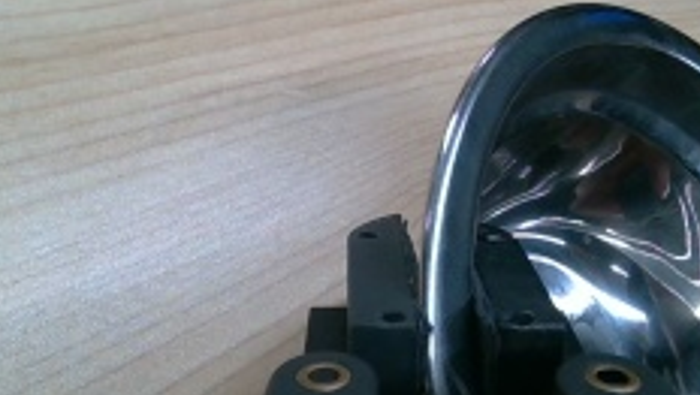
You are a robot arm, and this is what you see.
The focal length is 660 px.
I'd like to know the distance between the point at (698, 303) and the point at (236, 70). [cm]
13

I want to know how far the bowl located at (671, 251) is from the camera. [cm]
17

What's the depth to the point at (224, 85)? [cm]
15

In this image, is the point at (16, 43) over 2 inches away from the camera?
yes

